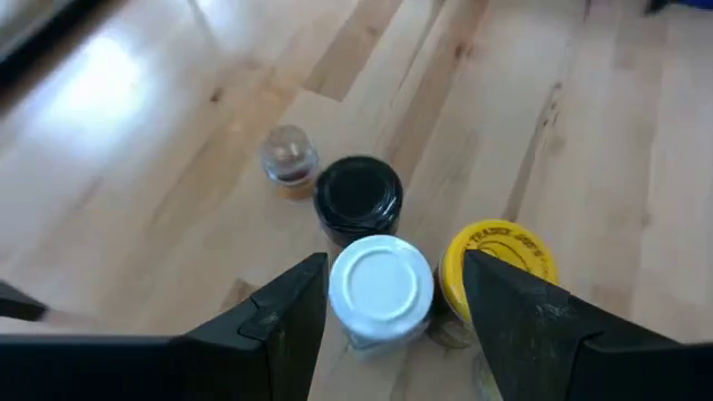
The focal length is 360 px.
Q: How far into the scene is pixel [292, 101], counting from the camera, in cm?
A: Estimated at 34.0 cm.
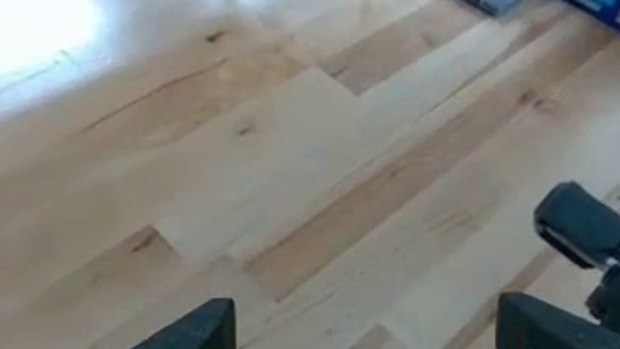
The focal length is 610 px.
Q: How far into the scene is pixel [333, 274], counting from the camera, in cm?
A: Estimated at 34.9 cm.
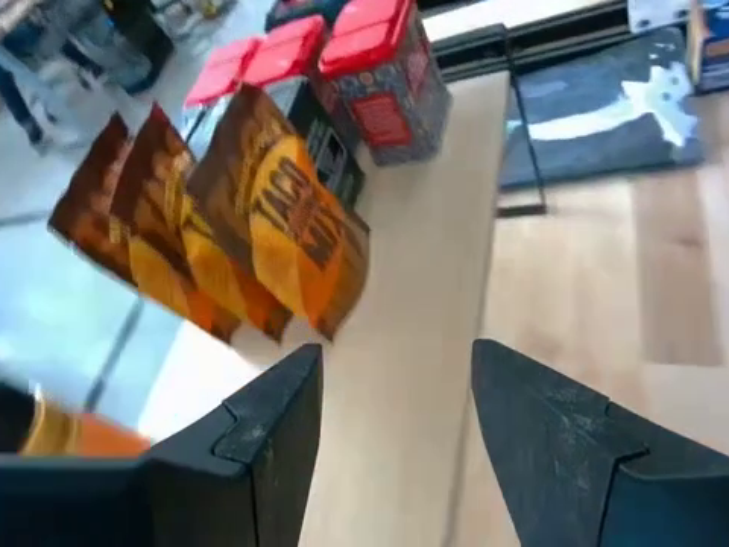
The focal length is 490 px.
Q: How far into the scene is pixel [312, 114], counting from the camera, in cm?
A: Estimated at 27.1 cm.
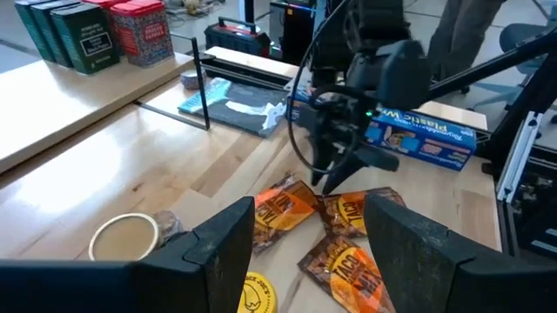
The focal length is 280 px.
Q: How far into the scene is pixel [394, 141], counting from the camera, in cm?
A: Estimated at 51.9 cm.
